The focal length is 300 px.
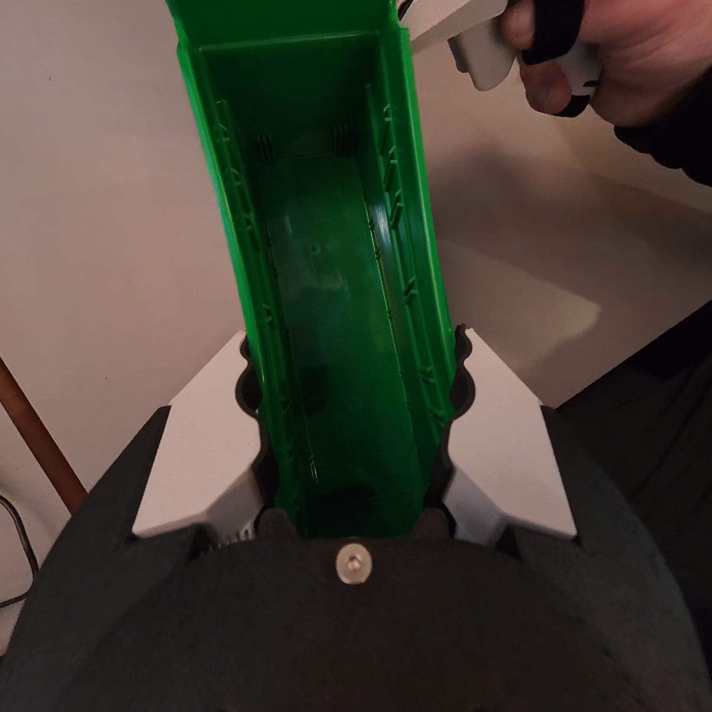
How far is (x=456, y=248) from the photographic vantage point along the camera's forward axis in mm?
264

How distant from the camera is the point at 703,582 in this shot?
0.831ft

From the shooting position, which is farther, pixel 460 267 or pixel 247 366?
pixel 460 267

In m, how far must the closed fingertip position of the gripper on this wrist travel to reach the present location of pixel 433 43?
0.156

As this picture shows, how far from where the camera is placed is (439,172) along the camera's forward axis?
26.6 cm

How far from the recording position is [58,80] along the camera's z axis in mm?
255

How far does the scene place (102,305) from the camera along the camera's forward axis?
0.249 m

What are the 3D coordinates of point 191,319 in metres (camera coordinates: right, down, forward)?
(-0.139, -0.031, 0.252)

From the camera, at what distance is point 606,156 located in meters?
0.273

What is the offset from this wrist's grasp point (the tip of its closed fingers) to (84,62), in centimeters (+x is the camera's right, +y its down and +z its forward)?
(-23.4, -23.7, 10.6)

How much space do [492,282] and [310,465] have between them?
0.214 metres

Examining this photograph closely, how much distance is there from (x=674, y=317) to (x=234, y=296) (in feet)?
1.281

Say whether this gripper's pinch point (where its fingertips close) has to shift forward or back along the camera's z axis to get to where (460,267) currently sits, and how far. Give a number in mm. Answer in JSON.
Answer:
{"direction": "forward", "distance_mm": 112}

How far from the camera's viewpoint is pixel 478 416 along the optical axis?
3.24 inches

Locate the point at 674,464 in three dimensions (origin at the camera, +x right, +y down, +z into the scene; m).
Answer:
(0.280, 0.096, 0.263)

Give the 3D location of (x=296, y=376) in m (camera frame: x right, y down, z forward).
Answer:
(-0.040, 0.014, 0.202)

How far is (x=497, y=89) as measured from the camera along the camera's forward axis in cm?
27.2

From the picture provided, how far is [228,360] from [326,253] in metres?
0.132

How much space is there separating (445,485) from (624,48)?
0.794 feet

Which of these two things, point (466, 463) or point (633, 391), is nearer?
point (466, 463)

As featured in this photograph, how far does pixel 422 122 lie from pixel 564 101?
11.5cm

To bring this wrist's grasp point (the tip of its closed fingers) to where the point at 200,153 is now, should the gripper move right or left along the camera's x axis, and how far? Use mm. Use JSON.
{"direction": "left", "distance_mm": 134}

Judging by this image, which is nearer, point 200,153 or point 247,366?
point 247,366

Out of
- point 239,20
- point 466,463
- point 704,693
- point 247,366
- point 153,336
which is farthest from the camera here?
point 153,336

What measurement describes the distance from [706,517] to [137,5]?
66.5 cm

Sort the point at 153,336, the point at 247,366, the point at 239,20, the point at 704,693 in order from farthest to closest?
the point at 153,336 > the point at 239,20 > the point at 247,366 > the point at 704,693

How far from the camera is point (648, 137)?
7.80 inches
